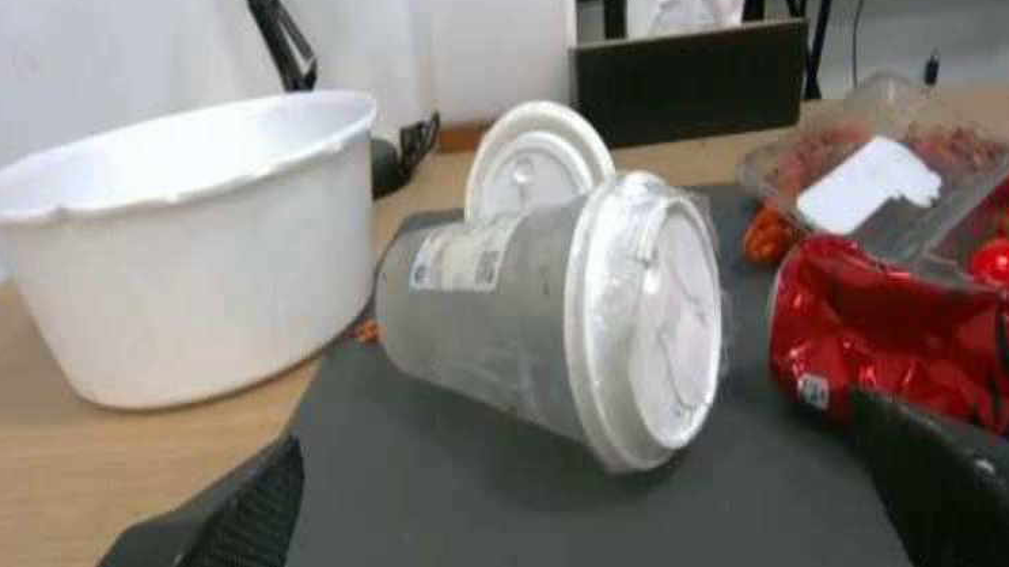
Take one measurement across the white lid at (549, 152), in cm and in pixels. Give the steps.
True size ≈ 7.2 cm
Opposite edges: (472, 167), (602, 142)
Size in pixels = √((602 − 472)² + (167 − 142)²) = 132 px
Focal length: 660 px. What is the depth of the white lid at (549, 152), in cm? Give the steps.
Depth = focal length × true size / size in pixels = 660 × 7.2 / 132 = 36.0 cm
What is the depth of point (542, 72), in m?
0.711
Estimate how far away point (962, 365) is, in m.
0.219
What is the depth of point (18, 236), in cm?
30.6
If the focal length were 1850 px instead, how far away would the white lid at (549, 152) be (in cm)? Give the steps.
Depth = focal length × true size / size in pixels = 1850 × 7.2 / 132 = 100.9 cm
